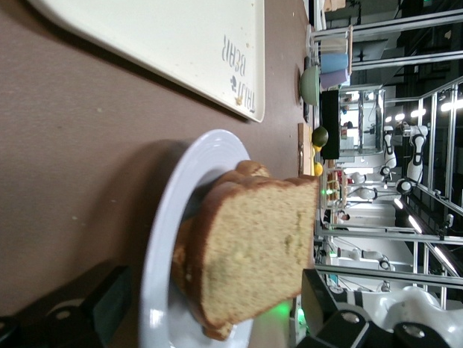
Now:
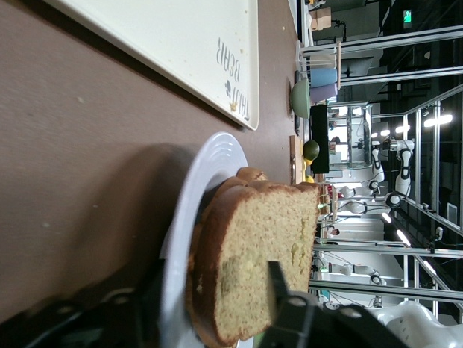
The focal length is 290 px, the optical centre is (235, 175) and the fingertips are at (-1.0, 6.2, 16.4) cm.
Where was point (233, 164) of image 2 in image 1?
[232, 158]
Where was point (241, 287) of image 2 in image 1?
[229, 276]
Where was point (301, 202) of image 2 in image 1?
[296, 195]
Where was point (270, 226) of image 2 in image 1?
[260, 220]
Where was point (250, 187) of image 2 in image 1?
[237, 184]
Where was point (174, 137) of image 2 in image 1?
[180, 134]
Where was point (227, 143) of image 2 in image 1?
[223, 139]
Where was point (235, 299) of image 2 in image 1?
[223, 287]
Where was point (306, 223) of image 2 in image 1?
[303, 216]
